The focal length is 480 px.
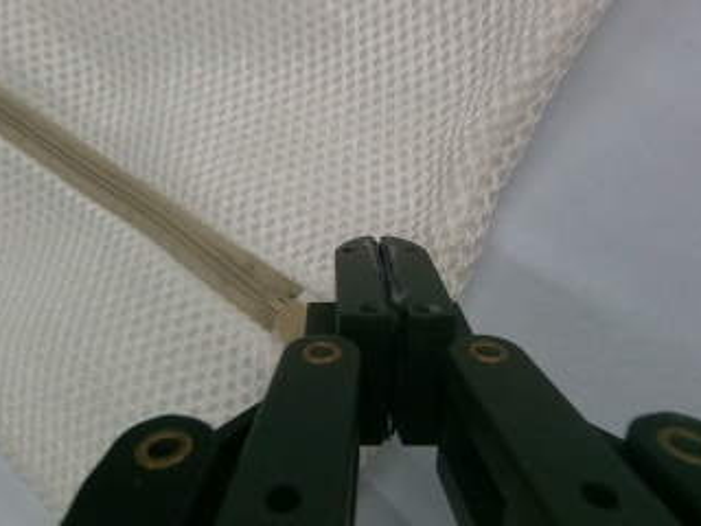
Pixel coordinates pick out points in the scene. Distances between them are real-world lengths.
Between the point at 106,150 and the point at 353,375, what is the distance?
0.130m

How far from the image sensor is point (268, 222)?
13.4cm

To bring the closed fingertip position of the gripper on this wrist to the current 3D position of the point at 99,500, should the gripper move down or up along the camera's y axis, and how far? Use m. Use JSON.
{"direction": "down", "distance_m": 0.019}

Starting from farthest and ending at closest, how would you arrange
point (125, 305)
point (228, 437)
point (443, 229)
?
point (125, 305)
point (443, 229)
point (228, 437)

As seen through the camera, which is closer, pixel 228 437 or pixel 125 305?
pixel 228 437

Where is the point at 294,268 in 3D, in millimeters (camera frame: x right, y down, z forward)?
(-13, 1, 115)

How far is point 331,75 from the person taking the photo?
0.143m

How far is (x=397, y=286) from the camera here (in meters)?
0.082

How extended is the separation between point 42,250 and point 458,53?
0.459 ft

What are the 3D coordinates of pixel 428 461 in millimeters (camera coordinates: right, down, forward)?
(18, 45, 107)

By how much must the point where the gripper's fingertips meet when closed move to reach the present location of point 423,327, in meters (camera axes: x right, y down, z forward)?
(0.003, 0.004, -0.038)

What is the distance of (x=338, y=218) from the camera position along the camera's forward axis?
11.7cm

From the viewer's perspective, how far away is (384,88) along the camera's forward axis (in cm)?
13.9

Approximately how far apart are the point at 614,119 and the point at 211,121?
0.116 metres

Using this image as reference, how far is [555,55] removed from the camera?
0.122 metres

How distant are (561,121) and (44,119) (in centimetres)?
16.3

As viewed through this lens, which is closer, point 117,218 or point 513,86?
point 513,86

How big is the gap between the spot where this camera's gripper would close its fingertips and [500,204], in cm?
3.8

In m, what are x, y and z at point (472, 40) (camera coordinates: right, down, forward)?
(0.034, -0.063, 0.134)

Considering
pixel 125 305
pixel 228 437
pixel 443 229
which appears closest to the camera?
pixel 228 437

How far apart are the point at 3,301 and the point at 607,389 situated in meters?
0.170

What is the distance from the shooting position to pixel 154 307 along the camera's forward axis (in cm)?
13.1

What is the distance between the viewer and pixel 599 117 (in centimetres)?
12.8

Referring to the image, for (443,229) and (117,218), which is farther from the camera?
(117,218)

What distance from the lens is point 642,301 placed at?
4.30 inches

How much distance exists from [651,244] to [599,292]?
18mm

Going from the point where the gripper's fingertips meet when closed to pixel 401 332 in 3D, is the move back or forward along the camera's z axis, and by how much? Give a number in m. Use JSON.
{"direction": "back", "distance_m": 0.035}
